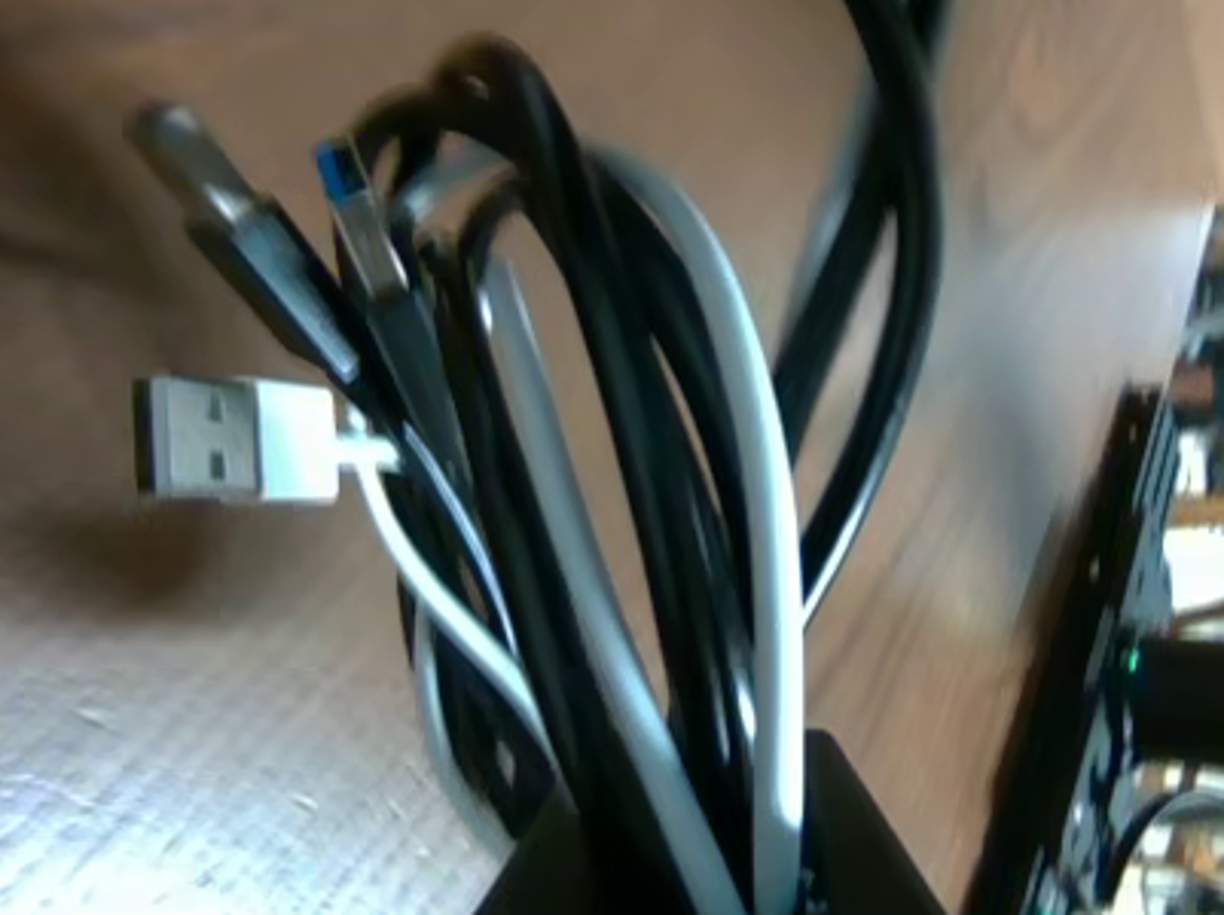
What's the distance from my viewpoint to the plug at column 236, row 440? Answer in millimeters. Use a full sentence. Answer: The range from the camera to the plug at column 236, row 440 is 125 mm.
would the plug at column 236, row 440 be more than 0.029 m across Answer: no
